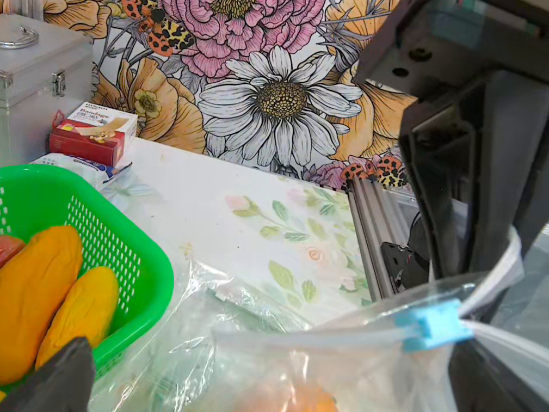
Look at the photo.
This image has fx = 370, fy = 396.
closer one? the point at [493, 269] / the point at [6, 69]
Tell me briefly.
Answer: That's the point at [493, 269].
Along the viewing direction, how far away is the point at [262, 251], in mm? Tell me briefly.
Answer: Around 590 mm.
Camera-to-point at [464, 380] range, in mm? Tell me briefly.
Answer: I'd say 96 mm.
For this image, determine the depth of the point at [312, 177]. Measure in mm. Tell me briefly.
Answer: The point at [312, 177] sits about 864 mm away.
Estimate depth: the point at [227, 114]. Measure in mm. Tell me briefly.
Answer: 784 mm.
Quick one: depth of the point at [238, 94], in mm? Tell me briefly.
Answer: It's 759 mm away.
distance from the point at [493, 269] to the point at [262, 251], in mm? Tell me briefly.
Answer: Approximately 477 mm.
